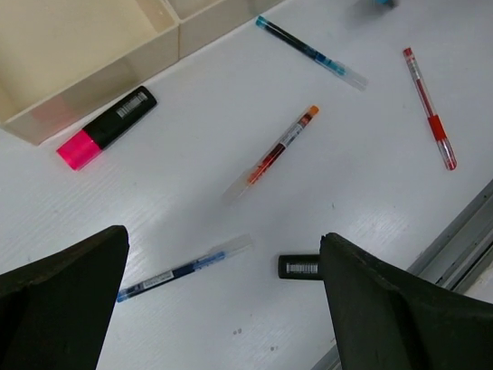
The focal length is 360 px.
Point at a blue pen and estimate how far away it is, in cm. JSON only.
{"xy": [337, 68], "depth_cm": 39.2}
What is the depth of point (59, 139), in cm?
34.4
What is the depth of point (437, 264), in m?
0.40
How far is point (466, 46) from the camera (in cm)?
42.8
